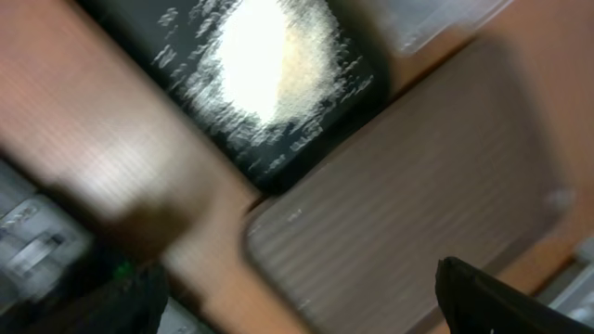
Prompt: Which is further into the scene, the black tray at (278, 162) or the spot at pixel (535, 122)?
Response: the spot at pixel (535, 122)

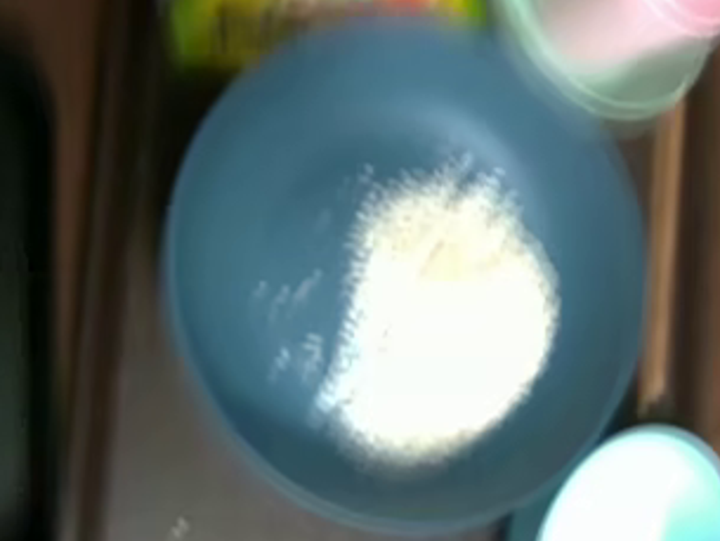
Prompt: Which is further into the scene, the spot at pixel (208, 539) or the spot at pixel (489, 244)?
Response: the spot at pixel (489, 244)

